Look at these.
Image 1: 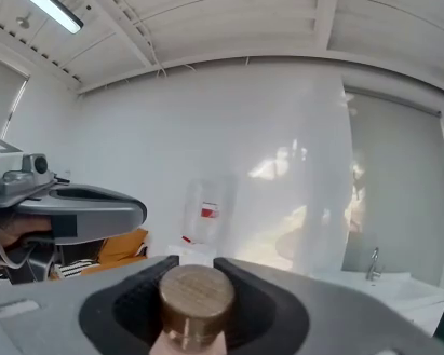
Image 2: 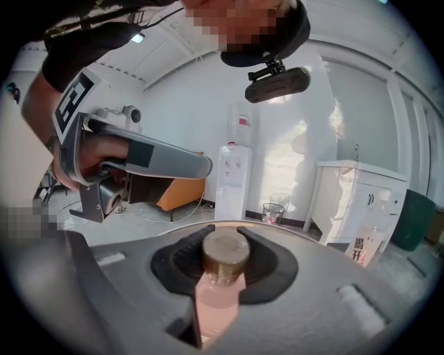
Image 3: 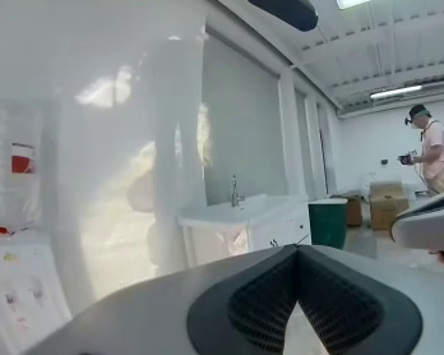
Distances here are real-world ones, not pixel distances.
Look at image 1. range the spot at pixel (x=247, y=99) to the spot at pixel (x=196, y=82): 2.2 feet
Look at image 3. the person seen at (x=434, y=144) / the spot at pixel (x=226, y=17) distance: 8.7 feet
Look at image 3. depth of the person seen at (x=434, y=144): 3.6 feet
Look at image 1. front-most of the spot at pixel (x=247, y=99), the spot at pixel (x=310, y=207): the spot at pixel (x=310, y=207)
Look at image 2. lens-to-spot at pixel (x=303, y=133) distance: 3.3 feet
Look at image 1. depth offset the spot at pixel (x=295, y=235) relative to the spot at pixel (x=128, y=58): -1.8 feet
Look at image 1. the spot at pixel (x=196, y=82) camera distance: 5.8 feet
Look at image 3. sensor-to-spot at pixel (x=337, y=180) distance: 13.8 feet
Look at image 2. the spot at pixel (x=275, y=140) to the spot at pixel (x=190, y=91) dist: 5.8 feet
